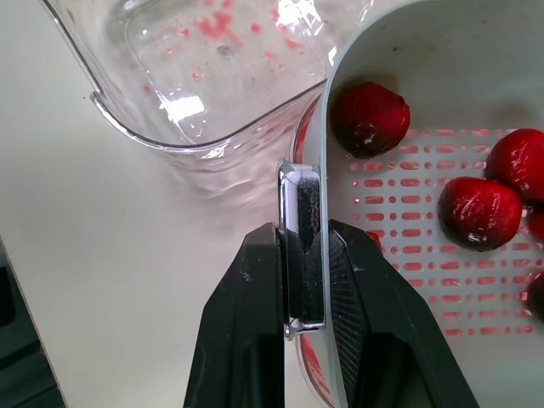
How far does the point at (318, 160) lie from the point of view of this shot? Answer: Estimated at 8.5 cm.
How far does the point at (443, 360) lie from the point of view of this shot? Answer: Estimated at 5.7 cm.
How far does the point at (12, 275) lie from the point of view of this shot? Answer: Estimated at 18.8 cm.
How far does the point at (137, 38) lie from the point of view of this shot? Answer: Estimated at 20.5 cm.
How far does the point at (160, 56) lie from the point of view of this shot? Answer: Estimated at 20.6 cm.
How far does the point at (144, 206) lie from the point of view of this shot? Answer: Estimated at 19.8 cm.
What depth would a depth sensor at the camera report for the point at (466, 219)? Answer: Around 13.5 cm.
